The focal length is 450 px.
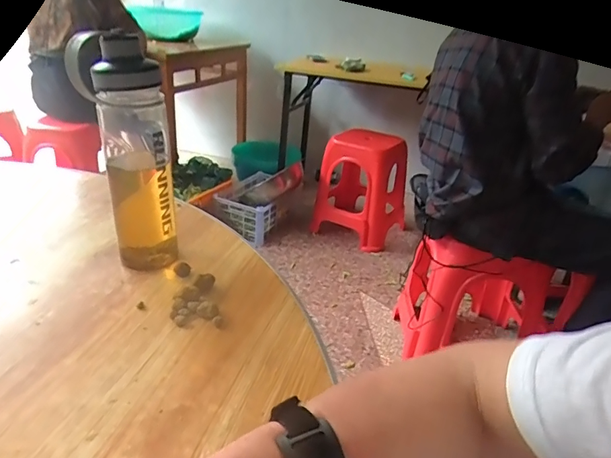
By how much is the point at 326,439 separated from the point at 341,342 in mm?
1222

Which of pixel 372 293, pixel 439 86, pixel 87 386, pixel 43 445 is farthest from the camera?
pixel 372 293

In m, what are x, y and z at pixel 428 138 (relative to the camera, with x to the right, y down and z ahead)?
(0.312, -0.231, 1.152)

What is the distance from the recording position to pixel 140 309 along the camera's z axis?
1.549ft

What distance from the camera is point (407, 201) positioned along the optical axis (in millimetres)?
2216

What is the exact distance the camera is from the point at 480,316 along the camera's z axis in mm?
1646

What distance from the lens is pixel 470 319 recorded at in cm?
166.3

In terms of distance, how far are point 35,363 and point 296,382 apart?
9.07 inches

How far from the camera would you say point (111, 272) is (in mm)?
523

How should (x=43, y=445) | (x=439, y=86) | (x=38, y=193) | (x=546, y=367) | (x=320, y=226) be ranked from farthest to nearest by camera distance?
(x=320, y=226), (x=439, y=86), (x=38, y=193), (x=43, y=445), (x=546, y=367)

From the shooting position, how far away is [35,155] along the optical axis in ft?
5.918

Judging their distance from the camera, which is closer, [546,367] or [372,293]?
[546,367]

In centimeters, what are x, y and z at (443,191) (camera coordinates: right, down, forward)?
(34.6, -9.3, 113.5)

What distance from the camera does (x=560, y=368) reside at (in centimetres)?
26.9

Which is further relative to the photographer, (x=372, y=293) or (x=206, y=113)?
(x=206, y=113)

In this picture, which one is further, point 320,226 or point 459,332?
point 320,226

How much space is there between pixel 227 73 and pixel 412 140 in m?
1.063

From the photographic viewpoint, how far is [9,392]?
370mm

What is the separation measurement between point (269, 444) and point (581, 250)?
1008 millimetres

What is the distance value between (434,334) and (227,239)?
0.945 m

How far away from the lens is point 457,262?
3.927ft

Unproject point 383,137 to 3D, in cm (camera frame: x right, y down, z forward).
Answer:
(34.8, -40.9, 202.5)

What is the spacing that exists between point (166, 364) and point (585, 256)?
1001 millimetres
